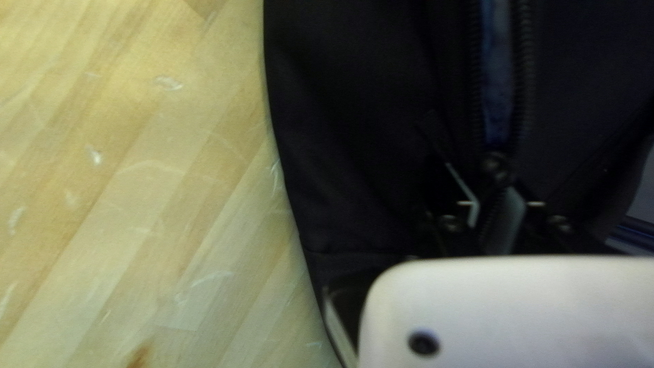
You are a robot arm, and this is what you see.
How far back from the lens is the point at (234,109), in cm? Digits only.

18.8

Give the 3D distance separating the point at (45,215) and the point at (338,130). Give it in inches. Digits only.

5.5

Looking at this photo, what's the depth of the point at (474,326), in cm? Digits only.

7.2

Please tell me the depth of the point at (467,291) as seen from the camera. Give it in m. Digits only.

0.081

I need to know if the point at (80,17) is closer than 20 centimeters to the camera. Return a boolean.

True

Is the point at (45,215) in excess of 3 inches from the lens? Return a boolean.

True

